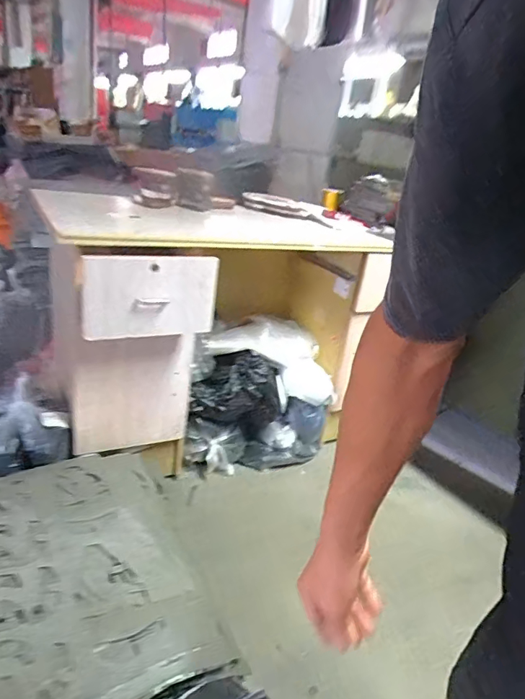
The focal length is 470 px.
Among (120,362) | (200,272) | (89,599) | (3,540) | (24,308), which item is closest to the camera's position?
(89,599)

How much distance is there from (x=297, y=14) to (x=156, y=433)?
127.0cm

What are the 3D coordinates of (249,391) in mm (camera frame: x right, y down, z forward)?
(-40, 126, 1412)

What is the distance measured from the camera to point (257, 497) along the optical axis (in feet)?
4.683

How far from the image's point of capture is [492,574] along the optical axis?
119.3cm

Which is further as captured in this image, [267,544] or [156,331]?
[267,544]

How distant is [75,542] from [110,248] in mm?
586

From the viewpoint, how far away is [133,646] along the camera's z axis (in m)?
0.725

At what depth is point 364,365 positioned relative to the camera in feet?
1.389

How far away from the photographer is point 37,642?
0.714m

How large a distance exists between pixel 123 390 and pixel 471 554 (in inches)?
39.58

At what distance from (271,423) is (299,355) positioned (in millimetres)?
234

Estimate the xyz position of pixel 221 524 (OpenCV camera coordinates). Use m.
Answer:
(-0.114, 0.482, 1.301)

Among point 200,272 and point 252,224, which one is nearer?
point 200,272

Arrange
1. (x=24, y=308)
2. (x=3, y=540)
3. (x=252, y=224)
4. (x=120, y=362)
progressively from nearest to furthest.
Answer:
(x=3, y=540) < (x=120, y=362) < (x=252, y=224) < (x=24, y=308)

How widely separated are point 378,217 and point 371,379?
128.6 centimetres

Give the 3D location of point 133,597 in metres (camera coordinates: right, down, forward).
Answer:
(-0.219, 0.420, 0.801)

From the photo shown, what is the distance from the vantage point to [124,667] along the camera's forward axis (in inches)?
27.55

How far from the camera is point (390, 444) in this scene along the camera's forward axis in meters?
0.441

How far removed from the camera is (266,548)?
125.3 cm

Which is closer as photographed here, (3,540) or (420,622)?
(3,540)

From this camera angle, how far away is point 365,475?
46.7cm

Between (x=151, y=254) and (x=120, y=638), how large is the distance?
717 millimetres
